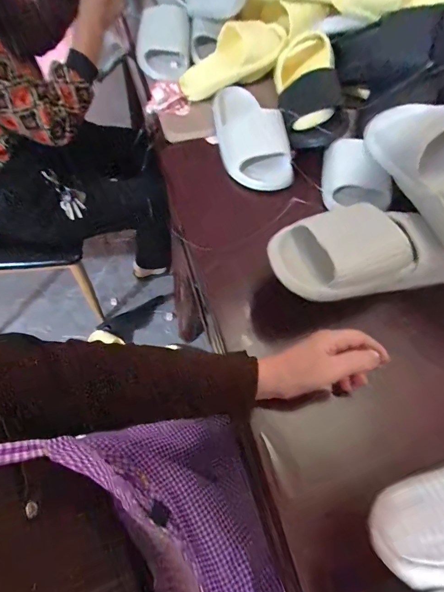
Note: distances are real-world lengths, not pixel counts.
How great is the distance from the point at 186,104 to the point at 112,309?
0.84 metres

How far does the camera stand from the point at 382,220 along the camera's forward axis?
0.43 m

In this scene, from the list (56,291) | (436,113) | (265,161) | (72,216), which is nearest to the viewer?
(436,113)

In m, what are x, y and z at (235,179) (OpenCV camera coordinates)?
(0.019, -0.196, 0.606)

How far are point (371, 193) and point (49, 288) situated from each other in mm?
1096

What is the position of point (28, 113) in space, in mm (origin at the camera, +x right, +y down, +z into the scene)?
(-384, -357, 666)

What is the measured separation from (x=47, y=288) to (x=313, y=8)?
3.686 ft

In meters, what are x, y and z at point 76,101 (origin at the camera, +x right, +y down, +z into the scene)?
(-0.302, -0.398, 0.708)

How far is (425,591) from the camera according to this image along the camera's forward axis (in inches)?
9.51

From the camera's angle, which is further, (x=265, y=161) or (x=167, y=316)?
(x=167, y=316)

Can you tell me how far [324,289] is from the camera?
0.42m

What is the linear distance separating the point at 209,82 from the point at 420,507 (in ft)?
2.53

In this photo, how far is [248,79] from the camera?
74.0 cm

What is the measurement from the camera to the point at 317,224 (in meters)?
0.45

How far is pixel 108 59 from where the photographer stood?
774mm

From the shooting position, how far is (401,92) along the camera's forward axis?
610 mm

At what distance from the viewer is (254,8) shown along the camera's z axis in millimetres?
732

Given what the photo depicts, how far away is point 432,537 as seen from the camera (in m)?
0.26

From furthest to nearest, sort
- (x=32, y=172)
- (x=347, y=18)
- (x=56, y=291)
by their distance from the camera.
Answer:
(x=56, y=291), (x=32, y=172), (x=347, y=18)

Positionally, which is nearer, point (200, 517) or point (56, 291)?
point (200, 517)

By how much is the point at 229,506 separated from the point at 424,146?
0.58 meters

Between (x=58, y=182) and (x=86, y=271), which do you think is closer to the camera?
(x=58, y=182)

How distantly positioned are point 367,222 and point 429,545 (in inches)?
12.81
